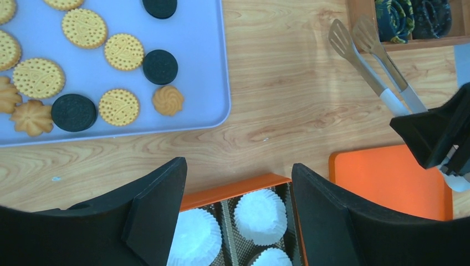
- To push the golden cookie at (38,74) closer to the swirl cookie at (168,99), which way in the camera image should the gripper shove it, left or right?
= right
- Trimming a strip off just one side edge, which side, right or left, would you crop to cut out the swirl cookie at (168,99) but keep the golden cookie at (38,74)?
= right
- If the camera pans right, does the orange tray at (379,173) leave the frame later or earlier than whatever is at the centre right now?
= later
